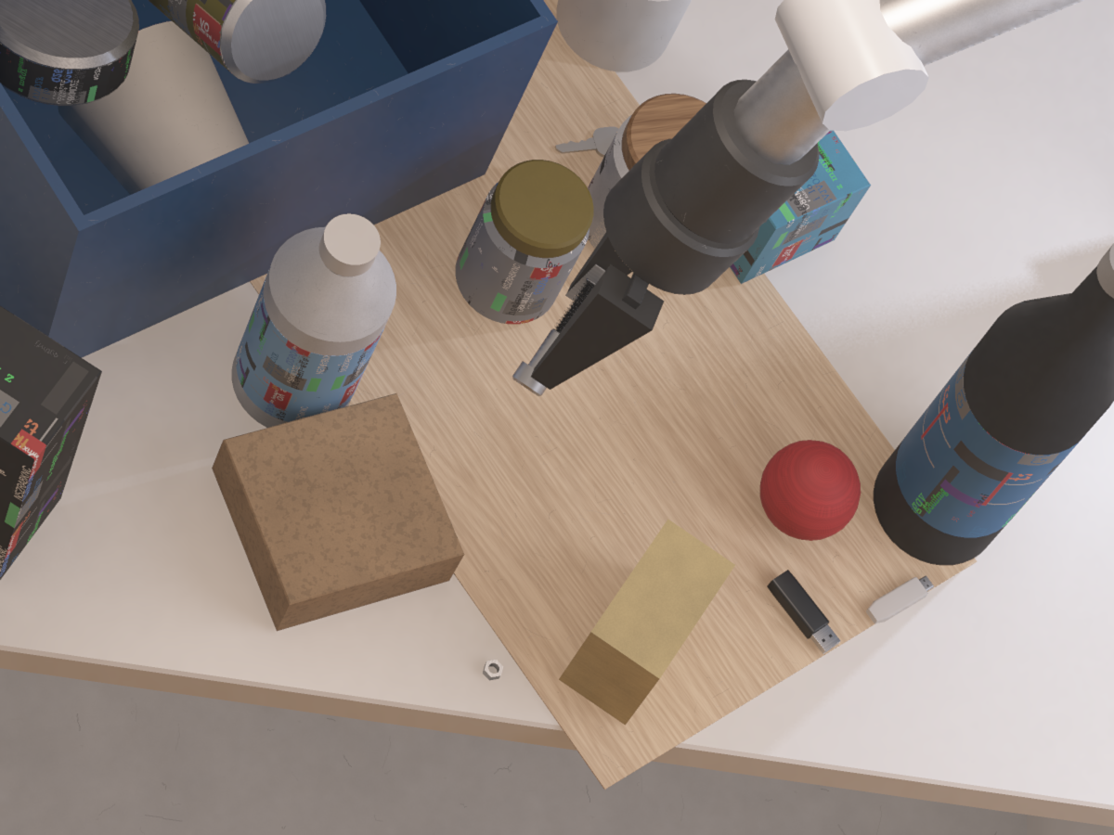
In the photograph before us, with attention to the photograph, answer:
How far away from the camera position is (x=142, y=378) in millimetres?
2036

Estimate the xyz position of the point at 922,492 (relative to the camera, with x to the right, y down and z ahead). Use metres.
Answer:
(0.203, 0.042, 2.058)

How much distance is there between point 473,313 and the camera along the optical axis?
2106 millimetres

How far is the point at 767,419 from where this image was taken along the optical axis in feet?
6.968

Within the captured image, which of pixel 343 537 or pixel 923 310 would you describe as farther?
pixel 923 310

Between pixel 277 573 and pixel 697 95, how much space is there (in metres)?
0.438

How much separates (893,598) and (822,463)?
93 mm

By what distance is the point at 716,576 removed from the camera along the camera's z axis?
199.3 cm

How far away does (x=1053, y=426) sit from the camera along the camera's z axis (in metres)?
1.950

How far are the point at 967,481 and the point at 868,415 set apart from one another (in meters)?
0.133

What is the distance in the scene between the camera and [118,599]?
1975 mm

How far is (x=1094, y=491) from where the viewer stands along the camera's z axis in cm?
216.0

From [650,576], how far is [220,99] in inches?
13.97

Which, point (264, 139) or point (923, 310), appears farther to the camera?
point (923, 310)

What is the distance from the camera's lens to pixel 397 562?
198.2 centimetres

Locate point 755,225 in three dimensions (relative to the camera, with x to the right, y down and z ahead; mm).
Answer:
(97, -94, 1817)

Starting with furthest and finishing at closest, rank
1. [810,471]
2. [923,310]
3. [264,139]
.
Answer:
[923,310], [810,471], [264,139]
